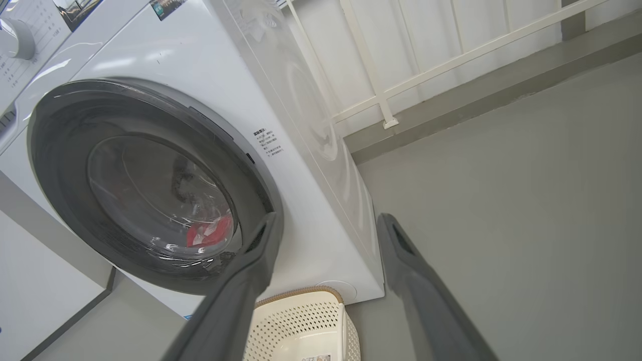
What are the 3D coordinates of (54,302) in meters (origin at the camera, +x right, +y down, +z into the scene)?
(-1.483, 0.690, 1.283)

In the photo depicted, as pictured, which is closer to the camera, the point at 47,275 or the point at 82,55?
the point at 82,55

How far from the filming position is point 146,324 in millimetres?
992

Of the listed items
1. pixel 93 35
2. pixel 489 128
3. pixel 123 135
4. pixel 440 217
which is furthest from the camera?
pixel 489 128

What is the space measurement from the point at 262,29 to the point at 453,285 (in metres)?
0.629

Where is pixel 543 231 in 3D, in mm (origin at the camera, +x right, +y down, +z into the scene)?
(481, 114, 508)

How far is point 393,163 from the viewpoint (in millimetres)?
1027

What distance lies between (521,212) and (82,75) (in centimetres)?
89.3

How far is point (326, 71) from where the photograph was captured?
109.9 centimetres

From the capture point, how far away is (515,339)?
391 mm

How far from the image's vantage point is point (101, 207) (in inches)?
19.25

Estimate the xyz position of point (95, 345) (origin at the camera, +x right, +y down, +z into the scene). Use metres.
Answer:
(-1.041, 0.776, 1.073)

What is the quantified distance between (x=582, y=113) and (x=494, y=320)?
0.737m

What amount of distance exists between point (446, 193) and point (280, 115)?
59.8 centimetres

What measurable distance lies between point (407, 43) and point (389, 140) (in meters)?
0.421

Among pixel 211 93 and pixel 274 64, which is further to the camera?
pixel 274 64

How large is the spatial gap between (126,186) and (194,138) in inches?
12.51

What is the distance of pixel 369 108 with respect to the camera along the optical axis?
118.2 cm

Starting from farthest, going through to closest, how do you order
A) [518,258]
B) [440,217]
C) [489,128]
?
[489,128], [440,217], [518,258]

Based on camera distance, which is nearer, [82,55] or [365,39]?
[82,55]

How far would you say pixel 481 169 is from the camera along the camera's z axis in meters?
0.751

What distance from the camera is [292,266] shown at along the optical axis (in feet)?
1.717

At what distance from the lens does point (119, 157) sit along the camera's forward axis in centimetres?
46.9
